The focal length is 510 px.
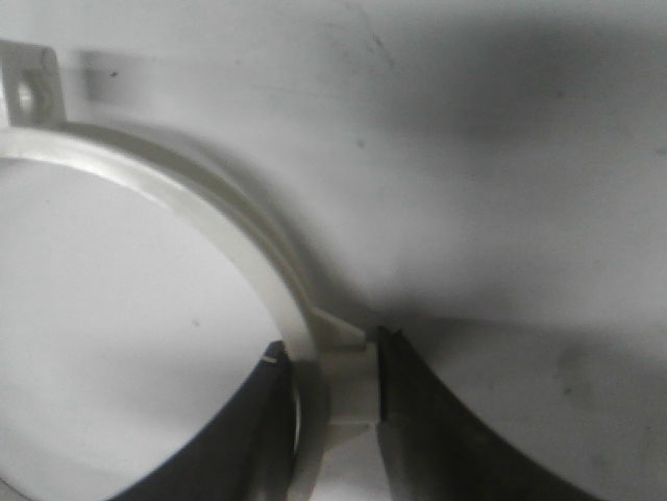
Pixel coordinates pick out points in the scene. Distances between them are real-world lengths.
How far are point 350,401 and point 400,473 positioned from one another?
0.053 ft

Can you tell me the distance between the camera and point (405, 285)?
0.402 ft

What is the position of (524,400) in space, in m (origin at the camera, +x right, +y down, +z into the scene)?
(0.047, 0.039, 0.125)

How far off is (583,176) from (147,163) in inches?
3.57

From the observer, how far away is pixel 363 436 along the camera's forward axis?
13.3cm

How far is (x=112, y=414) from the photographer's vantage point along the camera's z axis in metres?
0.142

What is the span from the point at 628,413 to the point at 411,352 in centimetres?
6.0

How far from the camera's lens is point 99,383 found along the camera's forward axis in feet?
0.462

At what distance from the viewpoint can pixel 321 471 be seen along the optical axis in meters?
0.137

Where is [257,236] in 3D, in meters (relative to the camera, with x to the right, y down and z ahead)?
(-0.015, 0.000, 0.105)

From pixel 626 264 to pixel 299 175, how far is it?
2.98 inches

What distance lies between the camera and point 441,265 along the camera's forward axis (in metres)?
0.120

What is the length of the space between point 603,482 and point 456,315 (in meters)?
0.056

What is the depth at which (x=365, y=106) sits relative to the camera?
115 millimetres

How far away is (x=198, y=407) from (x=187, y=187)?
6.8 cm

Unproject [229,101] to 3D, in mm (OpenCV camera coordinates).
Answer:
(-23, -31, 119)

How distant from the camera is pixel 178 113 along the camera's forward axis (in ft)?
0.396

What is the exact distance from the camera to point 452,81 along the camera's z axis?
0.111m
